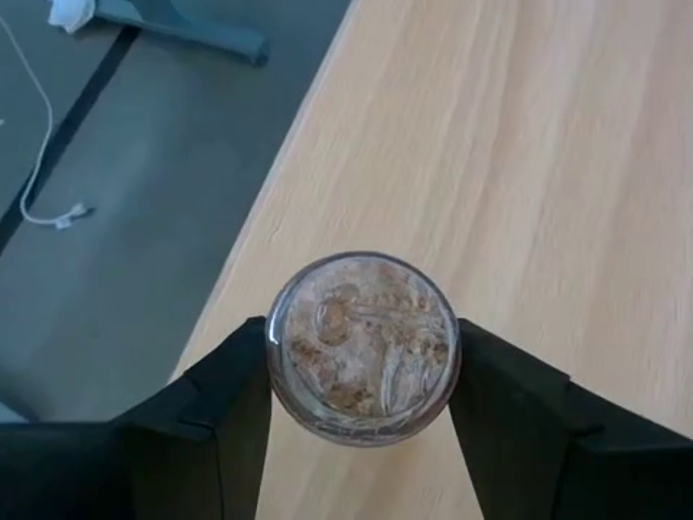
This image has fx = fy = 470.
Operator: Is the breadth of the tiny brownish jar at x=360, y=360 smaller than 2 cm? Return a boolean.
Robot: false
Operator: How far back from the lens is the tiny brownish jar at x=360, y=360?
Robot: 0.09 m or so.
